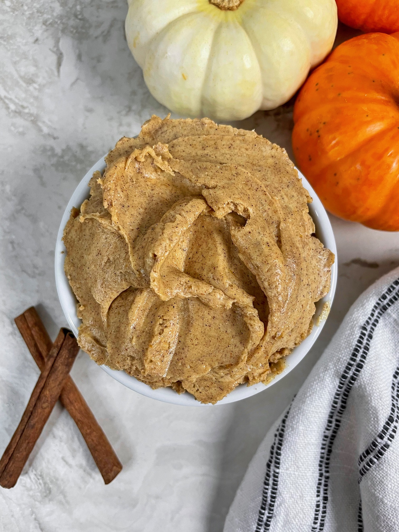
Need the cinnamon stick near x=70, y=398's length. 79 millimetres
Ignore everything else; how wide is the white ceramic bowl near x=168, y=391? 97 millimetres
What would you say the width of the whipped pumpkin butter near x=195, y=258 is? 90 millimetres
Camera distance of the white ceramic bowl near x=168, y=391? 258 millimetres
